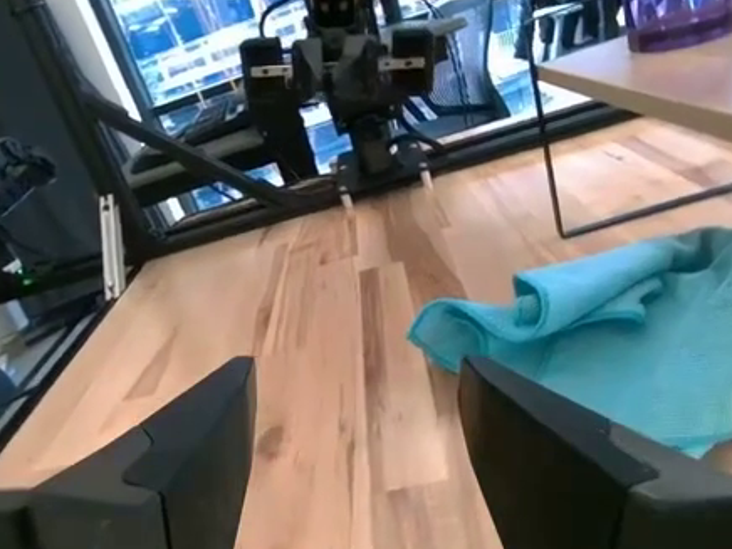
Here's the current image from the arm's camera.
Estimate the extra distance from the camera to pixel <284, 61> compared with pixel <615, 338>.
21.5cm

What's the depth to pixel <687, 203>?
50.8cm

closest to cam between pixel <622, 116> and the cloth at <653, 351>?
the cloth at <653, 351>

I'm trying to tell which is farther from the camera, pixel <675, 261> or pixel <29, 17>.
pixel <29, 17>

